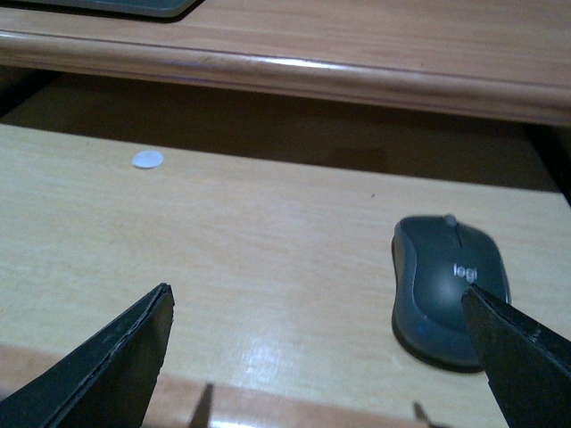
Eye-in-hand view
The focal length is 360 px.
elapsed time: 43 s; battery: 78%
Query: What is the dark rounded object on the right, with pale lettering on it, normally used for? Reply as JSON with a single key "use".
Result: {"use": "moving the pointer and clicking on a computer"}
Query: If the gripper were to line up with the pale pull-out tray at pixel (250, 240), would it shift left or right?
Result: It's left for the pale pull-out tray at pixel (250, 240).
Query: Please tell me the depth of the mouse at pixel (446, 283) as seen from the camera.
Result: It's 171 millimeters away.
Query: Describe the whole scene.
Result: A light wooden surface, like a pull-out tray, sits beneath a browner wooden desktop. A dark computer mouse rests on its right side and a small pale round spot is towards the back left. Two dark gripper fingers reach in from the lower corners.
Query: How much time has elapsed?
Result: 43 s
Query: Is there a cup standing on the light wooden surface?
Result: No, there isn't.
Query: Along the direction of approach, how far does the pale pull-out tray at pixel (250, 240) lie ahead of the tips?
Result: Around 120 millimeters forward.
